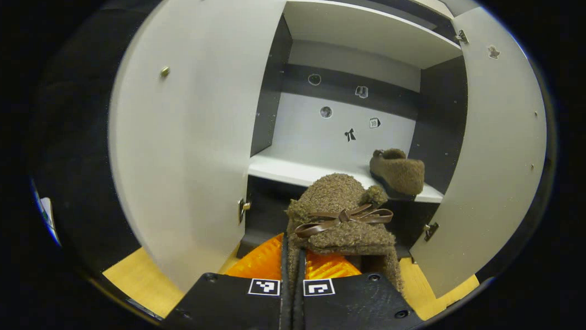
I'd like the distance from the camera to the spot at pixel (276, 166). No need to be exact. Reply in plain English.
By my estimate, the spot at pixel (276, 166) is 38 cm from the camera.
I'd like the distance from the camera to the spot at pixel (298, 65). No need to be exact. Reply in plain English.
By my estimate, the spot at pixel (298, 65) is 50 cm from the camera.
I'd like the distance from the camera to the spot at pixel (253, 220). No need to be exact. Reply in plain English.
By my estimate, the spot at pixel (253, 220) is 46 cm from the camera.
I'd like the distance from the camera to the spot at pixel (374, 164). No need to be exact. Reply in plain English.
By my estimate, the spot at pixel (374, 164) is 39 cm from the camera.
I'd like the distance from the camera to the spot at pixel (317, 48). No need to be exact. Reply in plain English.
By my estimate, the spot at pixel (317, 48) is 47 cm from the camera.
